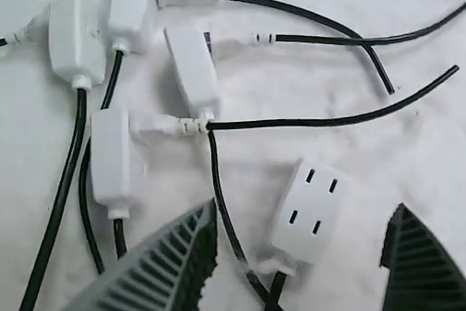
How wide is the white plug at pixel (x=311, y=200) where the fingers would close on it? About 2.7 cm
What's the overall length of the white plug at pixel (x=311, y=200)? About 4.7 cm
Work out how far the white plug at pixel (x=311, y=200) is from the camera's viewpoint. About 19.9 cm
